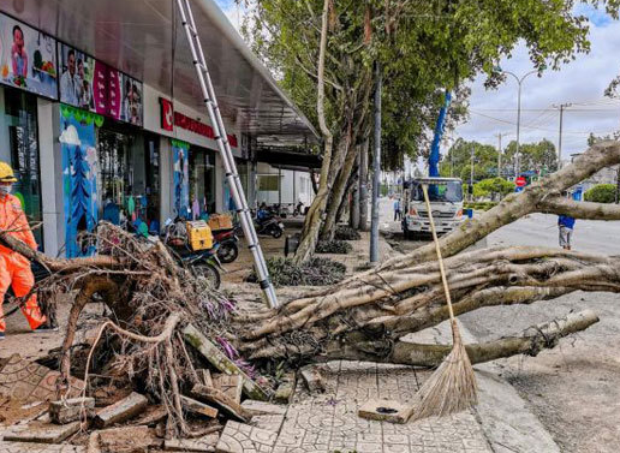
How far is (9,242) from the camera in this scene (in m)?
3.70

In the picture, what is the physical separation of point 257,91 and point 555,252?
30.0ft

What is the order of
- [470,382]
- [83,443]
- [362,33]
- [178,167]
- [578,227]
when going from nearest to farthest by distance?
[83,443]
[470,382]
[362,33]
[178,167]
[578,227]

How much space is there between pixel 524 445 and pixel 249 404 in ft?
6.11

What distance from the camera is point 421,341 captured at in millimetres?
5916

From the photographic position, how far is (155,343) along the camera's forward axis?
3.63 m

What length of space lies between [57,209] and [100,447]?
6907mm

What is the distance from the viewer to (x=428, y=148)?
29502 millimetres

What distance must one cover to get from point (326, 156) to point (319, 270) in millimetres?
2257

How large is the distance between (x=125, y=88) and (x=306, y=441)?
10.00 meters

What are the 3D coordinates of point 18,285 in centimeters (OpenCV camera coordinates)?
(-309, 62, 591)

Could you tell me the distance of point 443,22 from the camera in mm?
10275

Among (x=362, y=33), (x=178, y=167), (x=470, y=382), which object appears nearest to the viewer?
(x=470, y=382)

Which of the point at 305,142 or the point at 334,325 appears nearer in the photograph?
the point at 334,325

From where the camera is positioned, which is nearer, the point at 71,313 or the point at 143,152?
the point at 71,313

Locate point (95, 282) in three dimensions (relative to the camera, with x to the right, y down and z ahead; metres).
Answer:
(-1.52, 0.40, 3.95)

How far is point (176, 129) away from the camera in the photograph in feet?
49.1

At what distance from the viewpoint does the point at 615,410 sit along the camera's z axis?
14.3 feet

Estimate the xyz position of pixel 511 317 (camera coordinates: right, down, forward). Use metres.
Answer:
(2.77, 1.26, 7.62)

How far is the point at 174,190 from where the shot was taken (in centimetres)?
1518

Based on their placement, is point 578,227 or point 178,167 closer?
point 178,167

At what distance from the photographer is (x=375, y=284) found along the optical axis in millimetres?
4545

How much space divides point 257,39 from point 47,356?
12.1m
